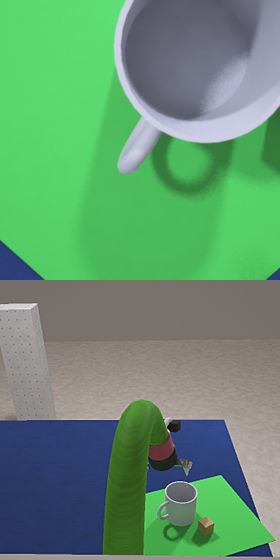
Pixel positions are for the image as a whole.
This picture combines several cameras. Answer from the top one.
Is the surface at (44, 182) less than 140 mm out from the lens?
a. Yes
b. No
b. No

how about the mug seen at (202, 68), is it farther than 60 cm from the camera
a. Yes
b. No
b. No

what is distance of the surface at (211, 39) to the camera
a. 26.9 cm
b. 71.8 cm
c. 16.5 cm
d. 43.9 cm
a. 26.9 cm

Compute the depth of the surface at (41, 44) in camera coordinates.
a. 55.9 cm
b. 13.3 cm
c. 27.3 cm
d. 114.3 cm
c. 27.3 cm

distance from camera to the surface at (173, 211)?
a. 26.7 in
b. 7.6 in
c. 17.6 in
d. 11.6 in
d. 11.6 in

